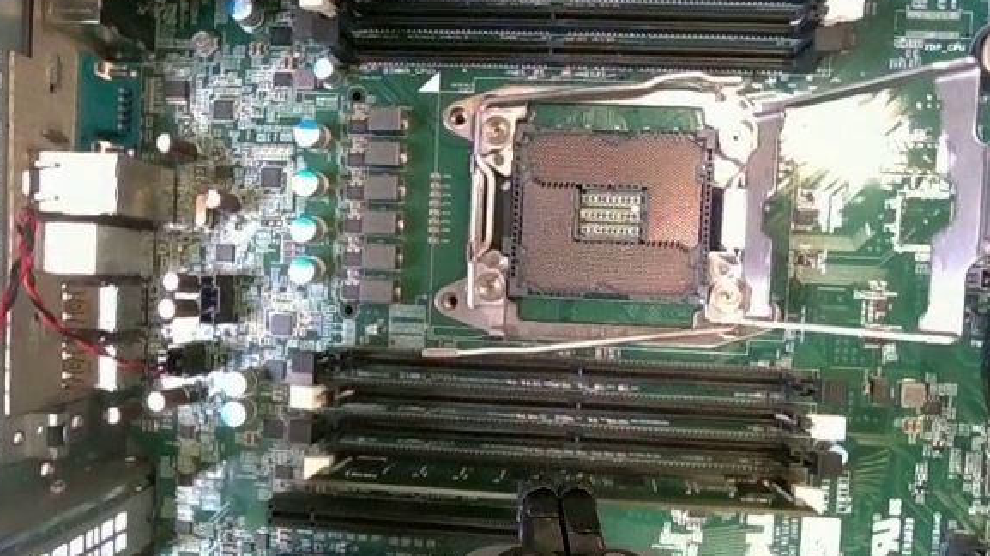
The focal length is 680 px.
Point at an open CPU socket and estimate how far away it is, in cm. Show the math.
Pixel: (613, 218)
Endpoints: (720, 78), (723, 342)
Size in the image = √((723 − 720)² + (342 − 78)²) = 264 px
Actual size ≈ 7.8 cm
Distance = focal length × actual size ÷ size in the image = 680 × 7.8 ÷ 264 = 20.1 cm
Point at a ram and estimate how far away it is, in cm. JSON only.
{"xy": [476, 469], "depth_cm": 20.3}
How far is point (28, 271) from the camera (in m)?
0.19
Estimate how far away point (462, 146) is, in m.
0.21
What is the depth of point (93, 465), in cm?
21.0
